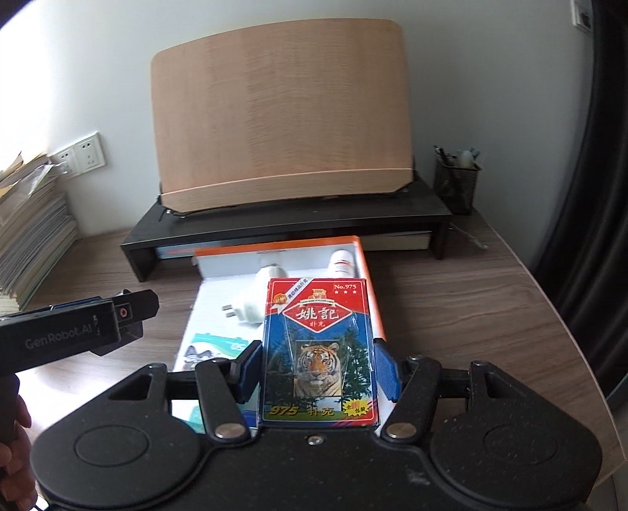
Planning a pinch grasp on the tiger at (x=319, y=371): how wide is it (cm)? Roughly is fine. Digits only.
2
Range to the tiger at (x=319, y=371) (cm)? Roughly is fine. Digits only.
12
